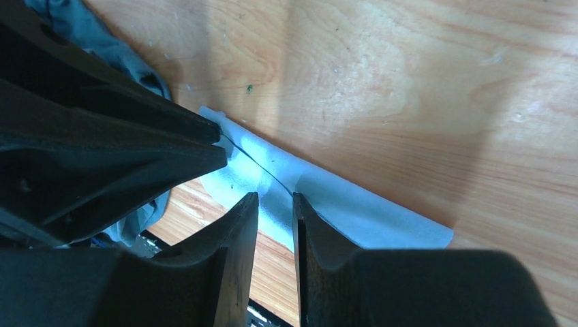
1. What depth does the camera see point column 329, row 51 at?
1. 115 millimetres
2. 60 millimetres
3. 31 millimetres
1
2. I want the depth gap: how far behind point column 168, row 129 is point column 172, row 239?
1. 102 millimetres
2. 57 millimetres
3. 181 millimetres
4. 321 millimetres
1
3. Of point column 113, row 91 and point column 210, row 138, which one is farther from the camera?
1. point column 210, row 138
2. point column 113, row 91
1
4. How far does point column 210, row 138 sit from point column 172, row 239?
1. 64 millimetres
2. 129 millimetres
2
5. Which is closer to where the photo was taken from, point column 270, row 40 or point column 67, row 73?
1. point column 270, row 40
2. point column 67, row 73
2
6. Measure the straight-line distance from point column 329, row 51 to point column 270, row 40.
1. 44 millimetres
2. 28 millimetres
2
